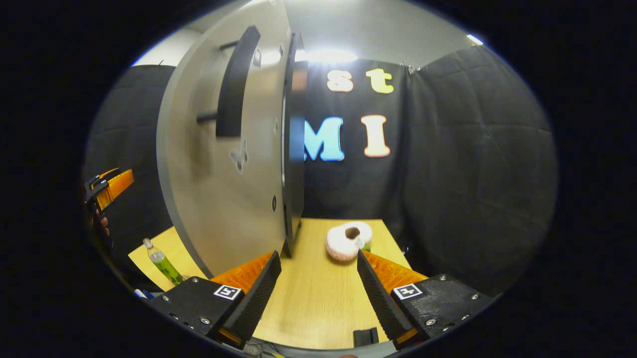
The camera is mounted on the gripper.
Operator: Would you say point (377, 177) sits under 400 millimetres away from the camera? Yes or no?
Robot: No
Operator: Would you say point (310, 72) sits under 640 millimetres away from the camera? Yes or no?
Robot: No
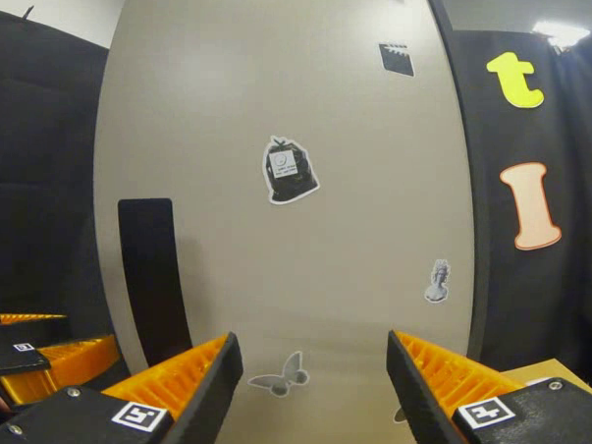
Operator: Would you say point (441, 42) sits under 140 millimetres away from the camera? Yes or no?
Robot: No
Operator: Would you say point (420, 197) sits under 170 millimetres away from the camera? Yes or no?
Robot: No
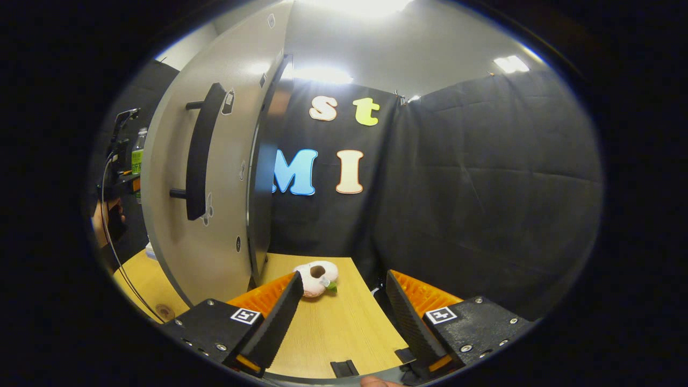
Operator: Would you say point (358, 110) sits under 700 millimetres away from the camera? Yes or no?
Robot: No
Operator: Would you say point (443, 261) sits under 490 millimetres away from the camera? Yes or no?
Robot: No
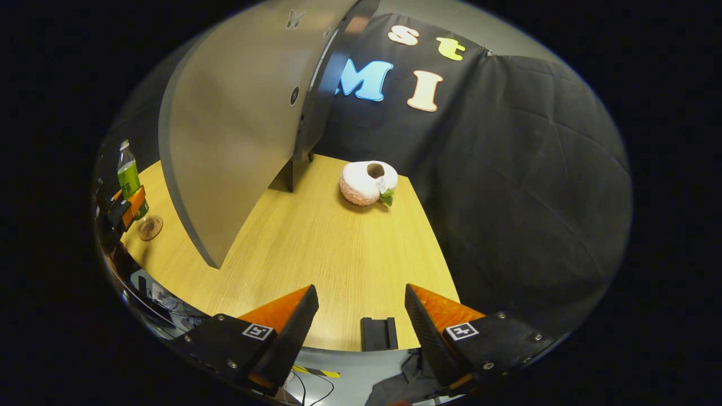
Operator: Would you say point (256, 210) sits under 200 millimetres away from the camera? Yes or no?
Robot: No
Operator: Would you say point (264, 120) sits under 300 millimetres away from the camera? Yes or no?
Robot: Yes
